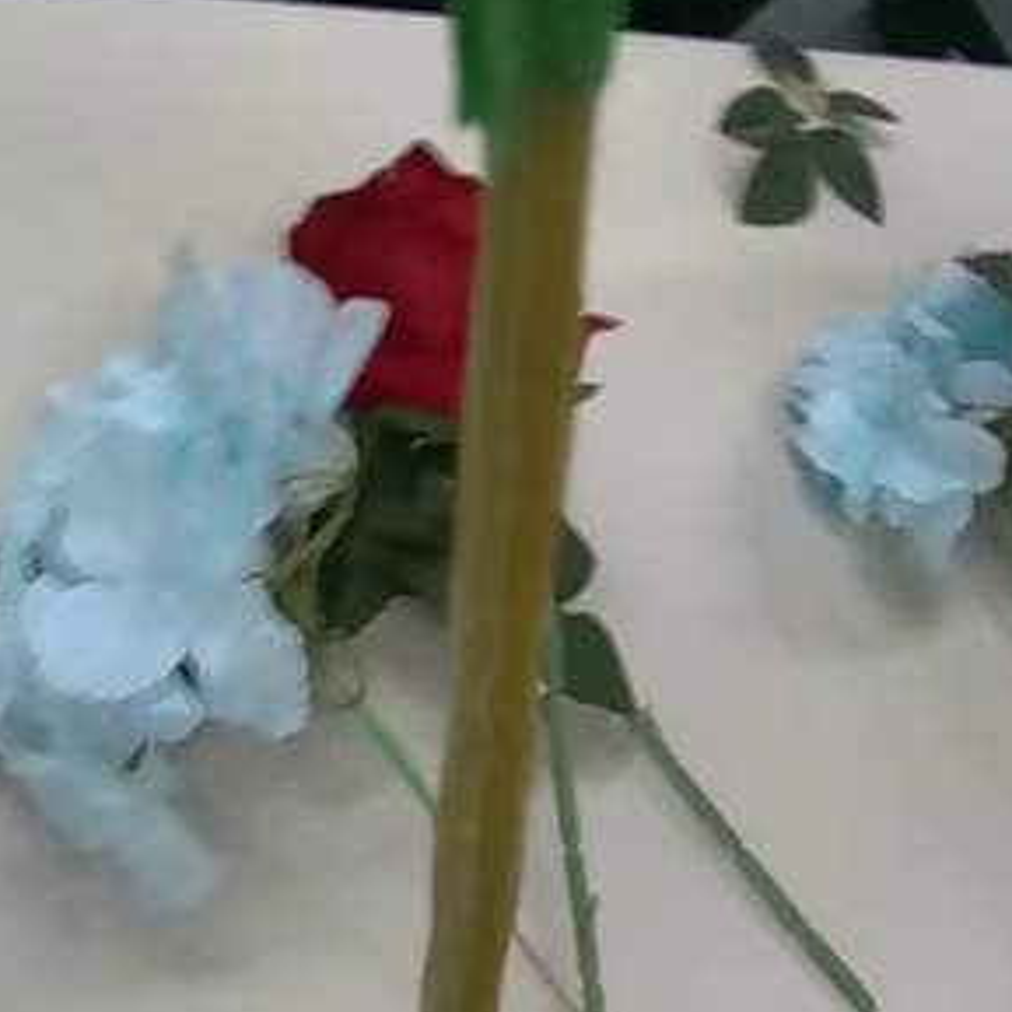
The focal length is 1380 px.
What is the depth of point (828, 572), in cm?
52.7
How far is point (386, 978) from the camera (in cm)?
36.5
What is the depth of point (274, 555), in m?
0.356
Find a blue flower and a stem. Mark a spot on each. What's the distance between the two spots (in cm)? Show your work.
Blue flower: pixel (124, 572), depth: about 30.0 cm
Stem: pixel (639, 726), depth: about 44.2 cm
Offset in the image plane: about 14.4 cm
Depth offset = 44.2 - 30.0 = 14.2 cm
Total distance = sqrt(offset in the image plane^2 + depth offset^2) = sqrt(14.4^2 + 14.2^2) = 20.2 cm
